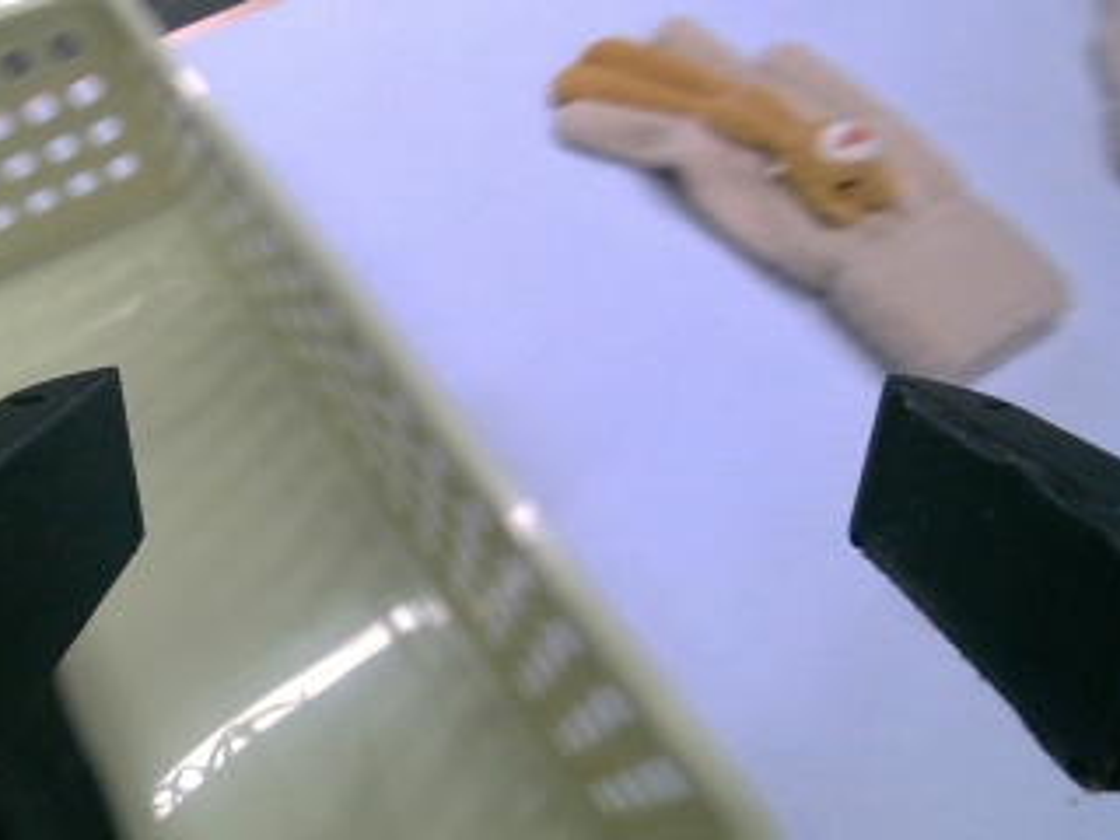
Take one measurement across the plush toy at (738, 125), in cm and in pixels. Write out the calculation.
True span ≈ 13.5 cm
Edges: (582, 56), (893, 193)
Apparent span = sqrt((893 - 582)^2 + (193 - 56)^2) = 340 px
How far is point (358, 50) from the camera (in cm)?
33.8
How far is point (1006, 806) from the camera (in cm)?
19.4
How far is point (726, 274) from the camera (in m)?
0.278
